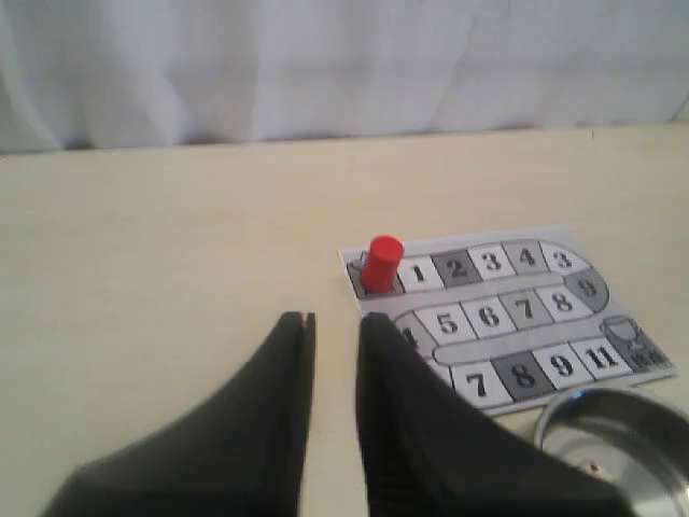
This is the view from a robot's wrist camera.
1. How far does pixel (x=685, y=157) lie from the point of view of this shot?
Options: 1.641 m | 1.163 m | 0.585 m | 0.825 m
0.825 m
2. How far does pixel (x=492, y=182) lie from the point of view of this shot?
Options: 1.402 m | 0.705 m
0.705 m
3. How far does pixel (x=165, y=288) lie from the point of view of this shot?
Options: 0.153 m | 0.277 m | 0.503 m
0.503 m
